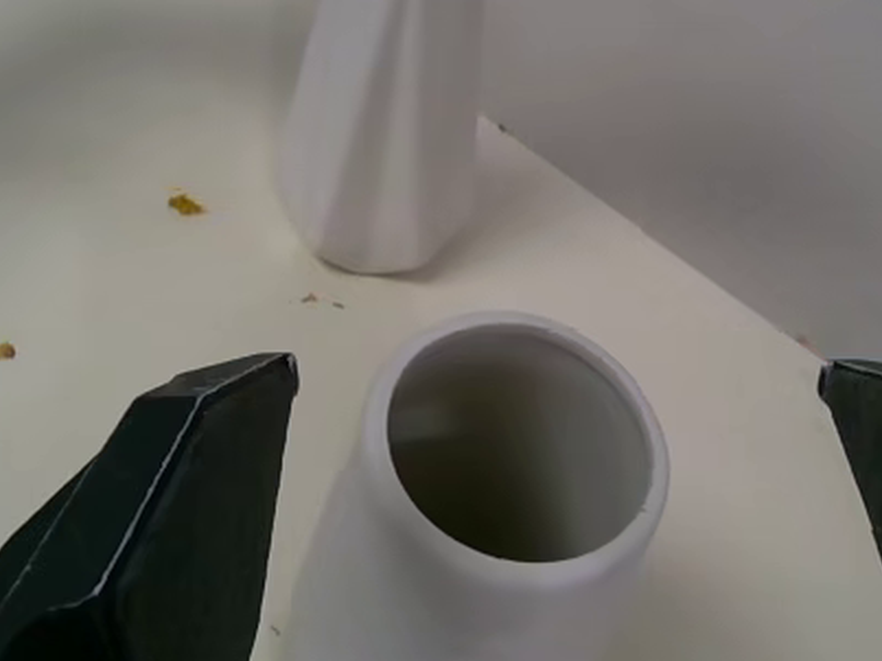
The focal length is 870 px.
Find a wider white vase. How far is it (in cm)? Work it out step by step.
Pixel: (377, 143)
Edges: (306, 51), (476, 101)
Size in the image = √((476 - 306)² + (101 - 51)²) = 177 px
Real size ≈ 6.2 cm
Distance from the camera = focal length · real size / size in the image = 870 · 6.2 / 177 = 30.5 cm
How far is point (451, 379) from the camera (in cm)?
17.4
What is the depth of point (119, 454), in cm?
6.9
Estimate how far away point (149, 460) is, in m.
0.07
